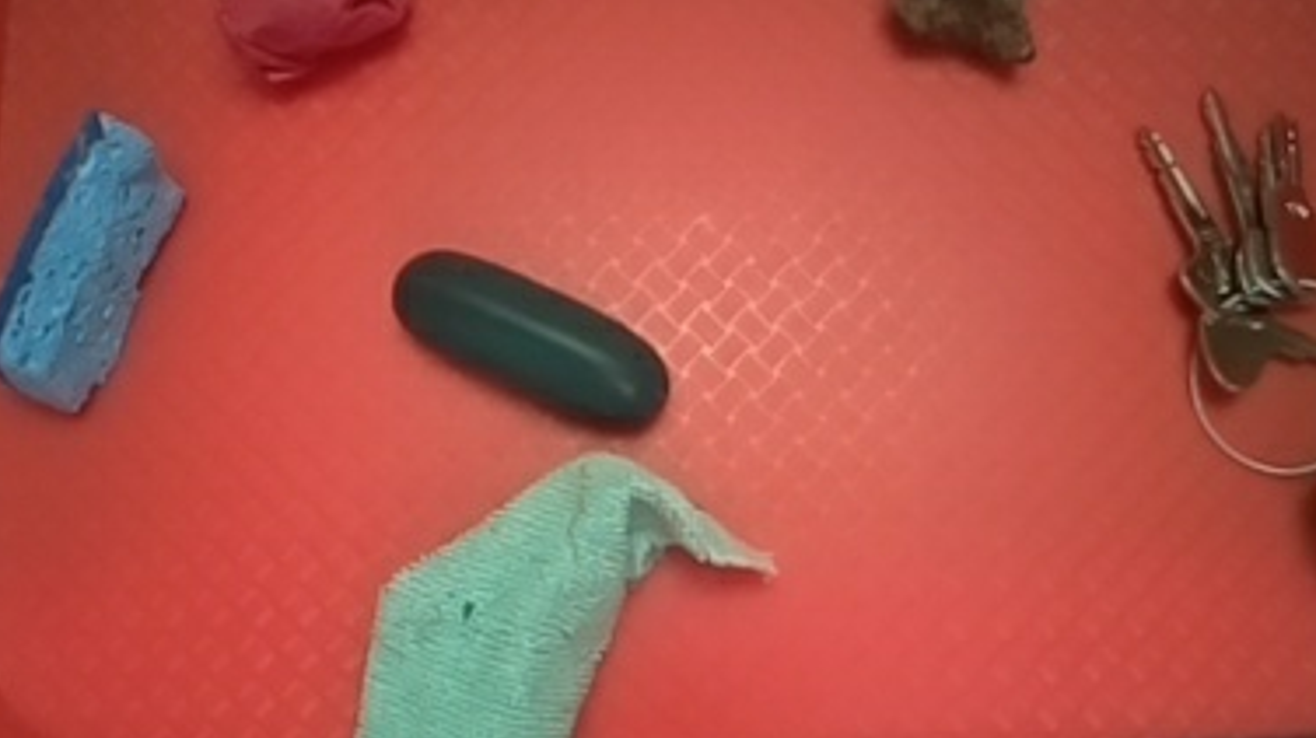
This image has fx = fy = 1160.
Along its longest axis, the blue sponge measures 2.7 in.
